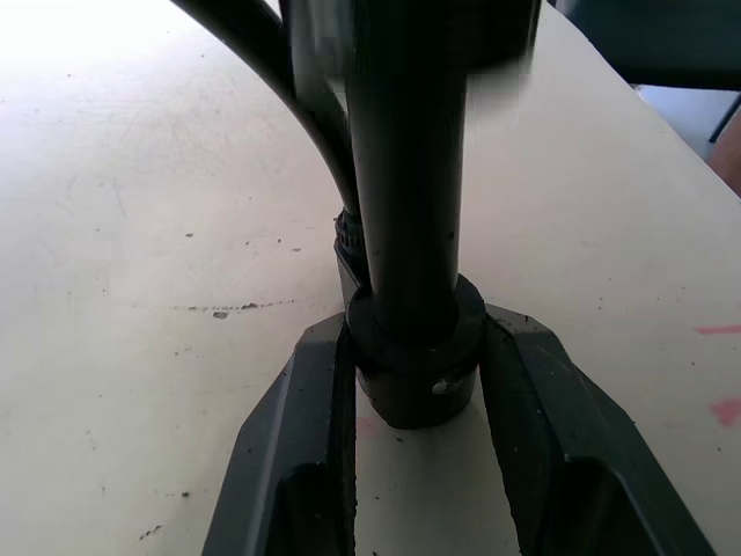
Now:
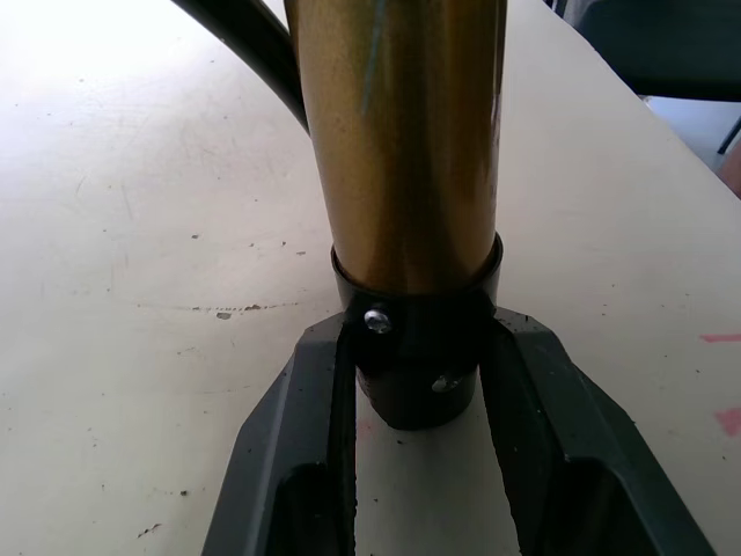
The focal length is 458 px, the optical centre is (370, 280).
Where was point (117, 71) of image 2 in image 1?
[106, 65]
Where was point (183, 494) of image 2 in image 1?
[184, 495]
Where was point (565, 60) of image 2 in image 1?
[559, 52]
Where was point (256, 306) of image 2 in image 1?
[253, 304]
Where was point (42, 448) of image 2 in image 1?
[40, 452]
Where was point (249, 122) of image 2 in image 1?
[241, 117]
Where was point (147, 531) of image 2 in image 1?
[149, 533]
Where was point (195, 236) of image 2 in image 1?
[189, 235]
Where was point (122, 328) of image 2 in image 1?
[117, 329]
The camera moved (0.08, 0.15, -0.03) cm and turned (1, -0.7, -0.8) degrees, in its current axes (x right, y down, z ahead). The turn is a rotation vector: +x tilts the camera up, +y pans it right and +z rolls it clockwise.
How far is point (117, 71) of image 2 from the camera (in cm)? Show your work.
Same point in image 1: (106, 65)
Lens distortion: small
Corrected for the turn = (106, 65) rotated by (-1, 0.7, 0.8) degrees = (118, 73)
Disparity in y = 73 - 71 = 2 px, too small to triangulate
Depth ≈ 24.7 cm
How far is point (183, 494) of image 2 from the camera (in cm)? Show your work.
Same point in image 1: (184, 495)
Lens distortion: small
Corrected for the turn = (184, 495) rotated by (-1, 0.7, 0.8) degrees = (186, 501)
Disparity in y = 501 - 494 = 7 px, too small to triangulate
Depth ≈ 9.4 cm
